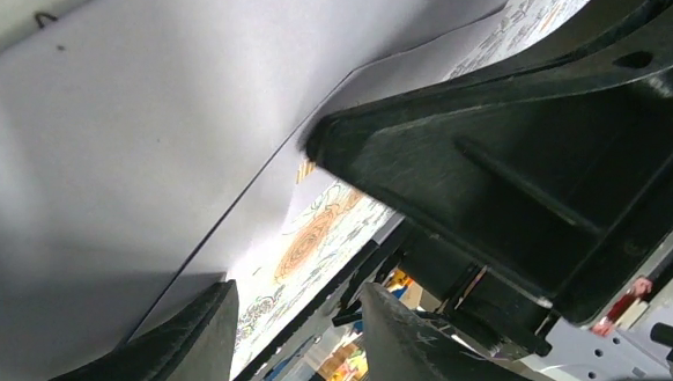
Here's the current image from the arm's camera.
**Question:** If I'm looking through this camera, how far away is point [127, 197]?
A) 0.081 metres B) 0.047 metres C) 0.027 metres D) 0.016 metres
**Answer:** A

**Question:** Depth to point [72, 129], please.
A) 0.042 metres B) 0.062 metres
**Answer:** B

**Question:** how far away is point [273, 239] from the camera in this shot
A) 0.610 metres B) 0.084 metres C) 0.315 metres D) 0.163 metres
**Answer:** D

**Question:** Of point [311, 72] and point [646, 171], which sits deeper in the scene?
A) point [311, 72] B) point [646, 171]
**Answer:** B

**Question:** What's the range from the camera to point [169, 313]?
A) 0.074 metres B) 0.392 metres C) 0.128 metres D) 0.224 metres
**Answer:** C

